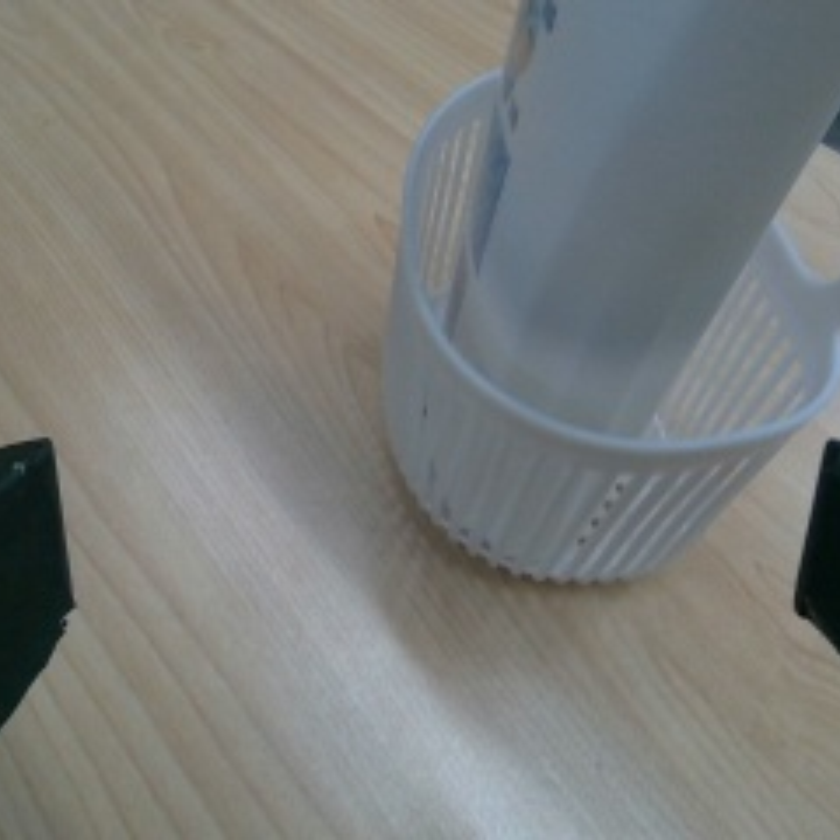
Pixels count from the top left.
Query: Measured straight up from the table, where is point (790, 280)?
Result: 92 millimetres
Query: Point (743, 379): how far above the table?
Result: 63 millimetres
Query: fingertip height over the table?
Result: 120 millimetres
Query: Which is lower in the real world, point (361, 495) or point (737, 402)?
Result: Point (361, 495)
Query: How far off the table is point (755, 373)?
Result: 67 millimetres
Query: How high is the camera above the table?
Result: 216 millimetres
